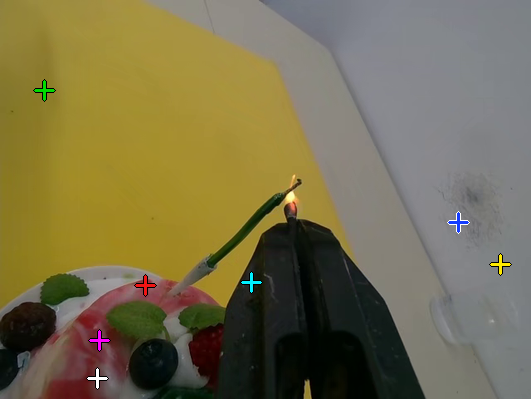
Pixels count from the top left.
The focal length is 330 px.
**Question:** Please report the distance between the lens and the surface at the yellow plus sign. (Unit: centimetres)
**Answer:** 49.1 cm

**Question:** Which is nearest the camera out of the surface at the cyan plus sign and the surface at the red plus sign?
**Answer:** The surface at the cyan plus sign

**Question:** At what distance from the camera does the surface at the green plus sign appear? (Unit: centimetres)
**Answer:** 21.5 cm

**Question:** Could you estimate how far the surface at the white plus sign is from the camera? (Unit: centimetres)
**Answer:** 9.5 cm

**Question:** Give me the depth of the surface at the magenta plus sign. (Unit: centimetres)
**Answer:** 10.1 cm

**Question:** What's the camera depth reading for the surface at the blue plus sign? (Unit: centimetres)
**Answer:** 53.6 cm

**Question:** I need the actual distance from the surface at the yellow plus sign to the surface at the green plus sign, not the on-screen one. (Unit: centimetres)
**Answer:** 60.3 cm

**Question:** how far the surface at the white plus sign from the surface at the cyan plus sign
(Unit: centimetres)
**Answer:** 6.4 cm

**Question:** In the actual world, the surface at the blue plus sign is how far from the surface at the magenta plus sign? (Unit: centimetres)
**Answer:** 57.3 cm

